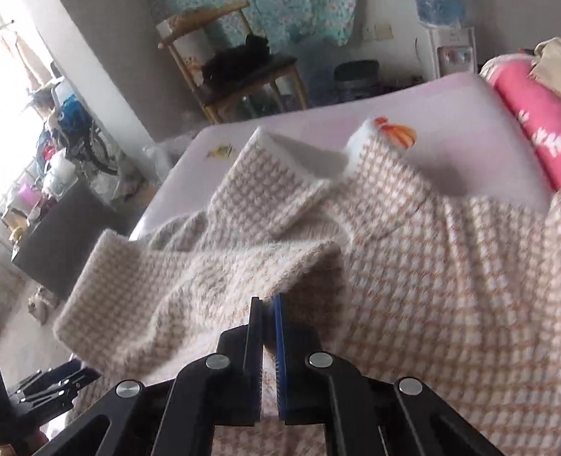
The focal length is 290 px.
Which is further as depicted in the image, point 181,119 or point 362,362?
point 181,119

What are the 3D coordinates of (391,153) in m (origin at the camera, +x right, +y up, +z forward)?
(0.115, 0.077, 0.275)

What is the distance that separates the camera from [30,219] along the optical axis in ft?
3.465

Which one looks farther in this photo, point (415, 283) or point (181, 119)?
point (181, 119)

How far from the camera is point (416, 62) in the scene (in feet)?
4.370

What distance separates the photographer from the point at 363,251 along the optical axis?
0.847 ft

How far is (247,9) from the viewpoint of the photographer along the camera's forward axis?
1283mm

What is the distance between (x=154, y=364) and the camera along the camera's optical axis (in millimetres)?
238

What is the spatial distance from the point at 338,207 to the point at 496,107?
283 millimetres

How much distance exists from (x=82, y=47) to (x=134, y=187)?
3.132ft

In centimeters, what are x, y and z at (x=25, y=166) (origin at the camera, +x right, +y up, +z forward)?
(-217.9, 54.9, 171.9)

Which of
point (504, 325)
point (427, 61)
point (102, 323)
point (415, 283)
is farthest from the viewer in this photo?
point (427, 61)

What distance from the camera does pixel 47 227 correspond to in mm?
1045

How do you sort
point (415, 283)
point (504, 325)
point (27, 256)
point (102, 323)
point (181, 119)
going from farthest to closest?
point (181, 119)
point (27, 256)
point (102, 323)
point (415, 283)
point (504, 325)

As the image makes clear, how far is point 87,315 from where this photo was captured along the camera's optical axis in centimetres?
25.6

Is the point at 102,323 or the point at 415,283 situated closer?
the point at 415,283

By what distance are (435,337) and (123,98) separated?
5.279 ft

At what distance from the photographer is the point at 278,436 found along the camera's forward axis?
172 mm

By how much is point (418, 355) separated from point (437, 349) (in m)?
0.014

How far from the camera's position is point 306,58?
1.447 metres

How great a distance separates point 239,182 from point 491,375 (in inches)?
12.61

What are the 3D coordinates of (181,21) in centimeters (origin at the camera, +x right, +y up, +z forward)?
(-50.4, 109.2, 117.2)

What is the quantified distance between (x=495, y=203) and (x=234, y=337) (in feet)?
0.818
